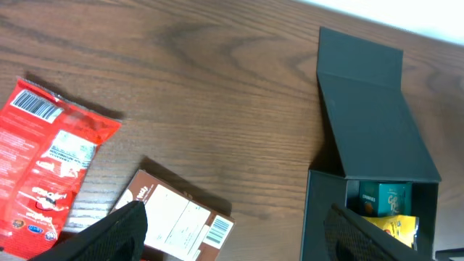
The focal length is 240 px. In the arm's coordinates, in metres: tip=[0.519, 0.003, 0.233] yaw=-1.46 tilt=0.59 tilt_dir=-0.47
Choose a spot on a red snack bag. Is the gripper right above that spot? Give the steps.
Red snack bag: pixel (54, 133)
Going straight down, the gripper lands at: (172, 159)
Offset right in the picture ≈ -0.126 m
Offset up in the picture ≈ 0.033 m
Picture right, in the arm's axes = (cos(yaw), sin(yaw)) = (cos(-1.46), sin(-1.46)) = (0.111, -0.994)
Picture up, in the arm's axes = (-sin(yaw), cos(yaw)) = (0.994, 0.111)
Move = offset right × picture right + offset up × picture up = -0.126 × (0.111, -0.994) + 0.033 × (0.994, 0.111) = (0.019, 0.129) m
New position = tip + move = (0.519, 0.003) + (0.019, 0.129) = (0.538, 0.132) m
Length of the move = √(0.019² + 0.129²) = 0.130 m
Lined up (within 0.02 m)? 0.130 ≥ 0.02, so no
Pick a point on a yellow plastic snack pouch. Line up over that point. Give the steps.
Yellow plastic snack pouch: pixel (400, 225)
Going straight down, the gripper lands at: (172, 159)
Offset right in the picture ≈ 0.347 m
Offset up in the picture ≈ -0.108 m
Picture right, in the arm's axes = (cos(yaw), sin(yaw)) = (cos(-1.46), sin(-1.46)) = (0.111, -0.994)
Picture up, in the arm's axes = (-sin(yaw), cos(yaw)) = (0.994, 0.111)
Move = offset right × picture right + offset up × picture up = 0.347 × (0.111, -0.994) + (-0.108) × (0.994, 0.111) = (-0.069, -0.357) m
New position = tip + move = (0.519, 0.003) + (-0.069, -0.357) = (0.450, -0.354) m
Length of the move = √((-0.069)² + (-0.357)²) = 0.364 m
Already lined up (within 0.02 m)? 0.364 ≥ 0.02, so no
